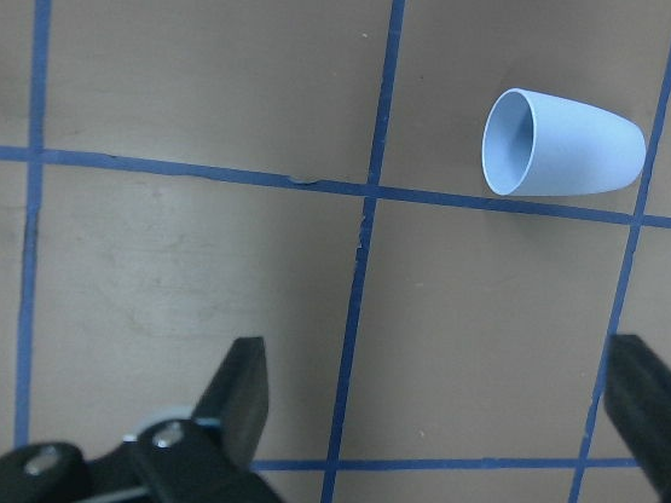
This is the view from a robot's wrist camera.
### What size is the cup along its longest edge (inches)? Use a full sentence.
The overall length of the cup works out to 4.7 inches.

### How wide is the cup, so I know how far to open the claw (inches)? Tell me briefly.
The real width of the cup is roughly 2.8 inches.

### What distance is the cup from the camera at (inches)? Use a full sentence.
As far as I can tell, the cup is 15.3 inches from the camera.

